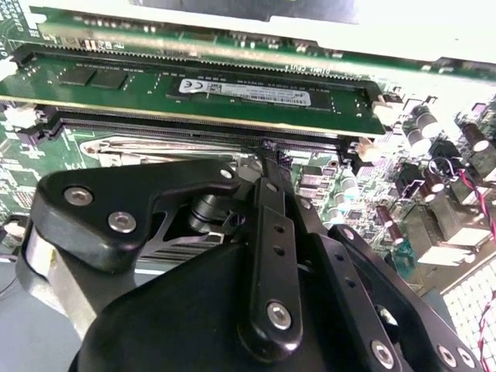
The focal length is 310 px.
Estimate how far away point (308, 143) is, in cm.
14.4
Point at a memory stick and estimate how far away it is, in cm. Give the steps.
Pixel: (233, 89)
Endpoints: (16, 71), (373, 112)
Apparent size = sqrt((373 - 16)^2 + (112 - 71)^2) = 359 px
Physical size ≈ 13.0 cm
Distance from the camera = focal length * physical size / apparent size = 310 * 13.0 / 359 = 11.2 cm
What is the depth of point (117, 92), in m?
0.106
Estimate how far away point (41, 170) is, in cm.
17.1
